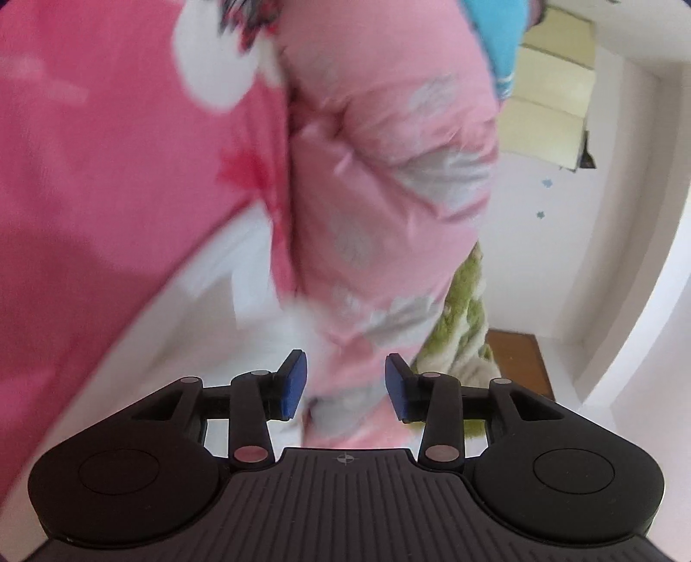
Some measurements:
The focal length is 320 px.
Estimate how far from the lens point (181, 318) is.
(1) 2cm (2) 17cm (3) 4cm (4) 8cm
2
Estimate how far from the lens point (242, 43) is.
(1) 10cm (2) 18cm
2
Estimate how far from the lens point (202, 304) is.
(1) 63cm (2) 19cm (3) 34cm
2
